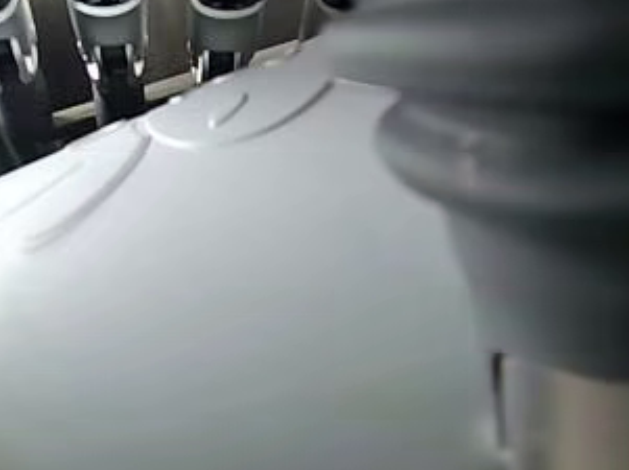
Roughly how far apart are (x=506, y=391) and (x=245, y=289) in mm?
32

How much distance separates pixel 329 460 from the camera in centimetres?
8.0

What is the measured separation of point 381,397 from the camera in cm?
7.8

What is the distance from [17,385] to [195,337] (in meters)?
0.026

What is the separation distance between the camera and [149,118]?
3.70 inches

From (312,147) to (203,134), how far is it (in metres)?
0.016

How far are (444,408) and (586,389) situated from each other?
0.016 m

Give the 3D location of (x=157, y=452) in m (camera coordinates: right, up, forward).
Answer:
(-0.021, -0.029, 0.084)

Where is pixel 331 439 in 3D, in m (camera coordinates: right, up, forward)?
(0.002, -0.025, 0.079)

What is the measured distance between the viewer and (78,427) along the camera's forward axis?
8.4cm

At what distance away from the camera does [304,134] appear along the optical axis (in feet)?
0.266

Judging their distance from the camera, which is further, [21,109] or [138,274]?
[21,109]

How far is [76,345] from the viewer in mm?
83

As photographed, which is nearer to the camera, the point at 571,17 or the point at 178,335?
the point at 571,17

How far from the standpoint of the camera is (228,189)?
8.2cm

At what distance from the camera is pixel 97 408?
8.4 centimetres

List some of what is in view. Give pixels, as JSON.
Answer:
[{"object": "cup", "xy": [182, 358]}]

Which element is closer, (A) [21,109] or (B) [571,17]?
(B) [571,17]
